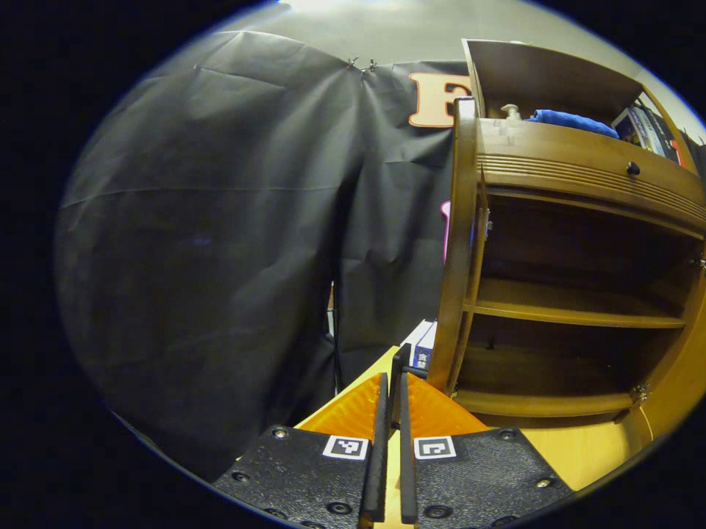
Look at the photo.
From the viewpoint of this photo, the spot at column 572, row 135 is 188 millimetres away.
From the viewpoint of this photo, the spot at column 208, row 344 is 487 millimetres away.
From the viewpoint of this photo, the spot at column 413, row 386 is 116 millimetres away.
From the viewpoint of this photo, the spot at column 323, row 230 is 606 millimetres away.
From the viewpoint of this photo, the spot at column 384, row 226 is 718 millimetres away.
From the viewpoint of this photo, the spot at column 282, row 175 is 525 millimetres away.
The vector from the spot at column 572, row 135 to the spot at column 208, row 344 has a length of 895 millimetres.
